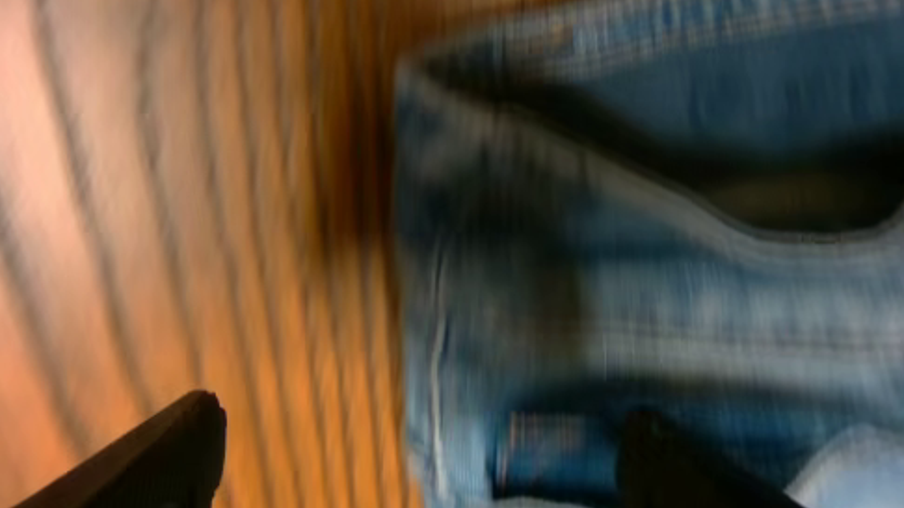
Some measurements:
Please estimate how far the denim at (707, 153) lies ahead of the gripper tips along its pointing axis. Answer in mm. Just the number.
39
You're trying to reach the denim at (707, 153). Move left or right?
right
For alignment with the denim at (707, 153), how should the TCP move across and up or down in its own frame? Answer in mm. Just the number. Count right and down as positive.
[55, -31]
